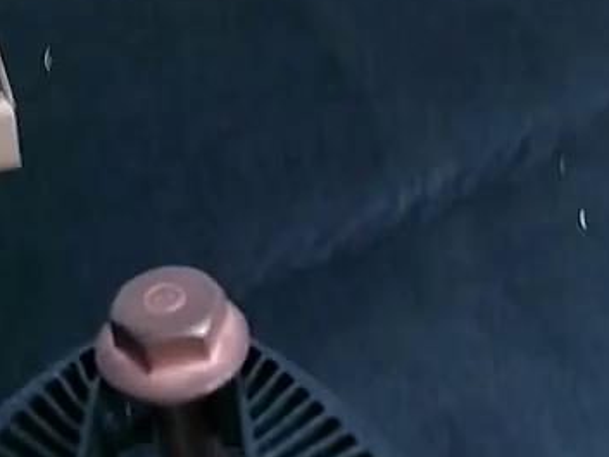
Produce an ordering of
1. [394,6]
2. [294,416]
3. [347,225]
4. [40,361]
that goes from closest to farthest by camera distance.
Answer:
1. [294,416]
2. [40,361]
3. [347,225]
4. [394,6]

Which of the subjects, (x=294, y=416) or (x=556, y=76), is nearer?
(x=294, y=416)

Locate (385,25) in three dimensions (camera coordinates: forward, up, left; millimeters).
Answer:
(372, 95, -38)

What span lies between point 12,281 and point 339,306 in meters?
0.124

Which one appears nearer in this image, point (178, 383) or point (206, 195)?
point (178, 383)

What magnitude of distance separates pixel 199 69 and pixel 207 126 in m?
0.029

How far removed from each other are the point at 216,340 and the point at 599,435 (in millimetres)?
243

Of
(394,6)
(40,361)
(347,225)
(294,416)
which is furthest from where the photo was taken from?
(394,6)

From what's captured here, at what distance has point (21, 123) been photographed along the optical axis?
0.308 m

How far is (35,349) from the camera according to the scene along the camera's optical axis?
0.890ft

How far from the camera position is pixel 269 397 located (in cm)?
10.5

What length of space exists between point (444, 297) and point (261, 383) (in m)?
0.216

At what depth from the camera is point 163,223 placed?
0.303 meters

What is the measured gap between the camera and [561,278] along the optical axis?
33.2 cm

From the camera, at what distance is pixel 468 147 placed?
351 millimetres

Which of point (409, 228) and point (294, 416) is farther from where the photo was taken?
point (409, 228)

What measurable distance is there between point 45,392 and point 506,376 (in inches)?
9.28

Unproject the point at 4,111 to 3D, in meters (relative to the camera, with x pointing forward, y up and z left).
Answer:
(0.270, 0.042, 0.106)

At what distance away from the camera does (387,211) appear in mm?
328

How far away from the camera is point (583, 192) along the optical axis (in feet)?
1.162

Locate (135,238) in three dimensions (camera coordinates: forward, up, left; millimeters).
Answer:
(298, -4, 66)

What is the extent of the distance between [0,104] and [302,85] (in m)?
0.132

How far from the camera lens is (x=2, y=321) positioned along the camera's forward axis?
273 mm
